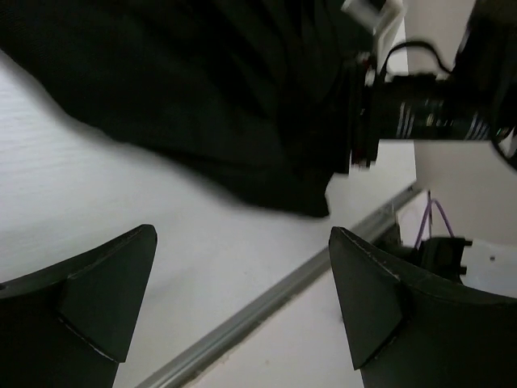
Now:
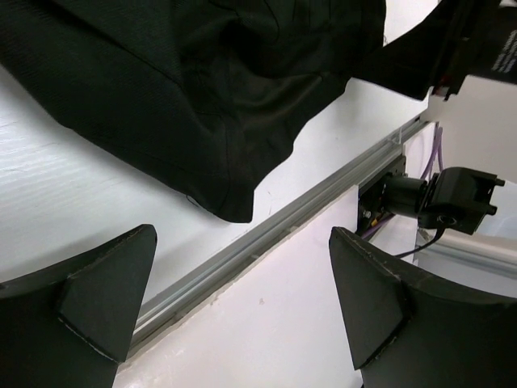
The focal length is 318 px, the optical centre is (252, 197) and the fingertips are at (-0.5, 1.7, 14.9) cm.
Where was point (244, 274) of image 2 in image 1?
[251, 337]
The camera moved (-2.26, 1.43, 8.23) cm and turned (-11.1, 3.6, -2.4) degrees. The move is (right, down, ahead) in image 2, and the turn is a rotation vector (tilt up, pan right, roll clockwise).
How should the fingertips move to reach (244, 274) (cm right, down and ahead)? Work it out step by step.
In image 1: (251, 337)
Lens distortion: small
Without the rotation = (251, 337) rotated by (11.1, -3.6, 2.4) degrees = (227, 268)
Shift in x = 227 − 244 = -17 px
Pixels from centre = 227 − 252 = -25 px
Depth = (focal length × move right − pixels from centre × move ahead) ÷ shift = (318 × (-2.26) − (-25) × 8.23) ÷ (-17) = (-718.68 − (-205.75)) ÷ (-17) = -512.93 ÷ (-17) = 30.2 cm
Right of the camera = (x − centre x) × depth ÷ focal length = (244 − 252) × 30.2 ÷ 318 = -0.8 cm
Down from the camera = (y − centre y) × depth ÷ focal length = (274 − 197) × 30.2 ÷ 318 = 7.3 cm
Offset = (right, down, depth) − fingertips = (-0.8, 7.3, 30.2) − (-0.5, 1.7, 14.9) = (-0.3, 5.6, 15.3) cm
If I closed now, would that point be between the fingertips? no
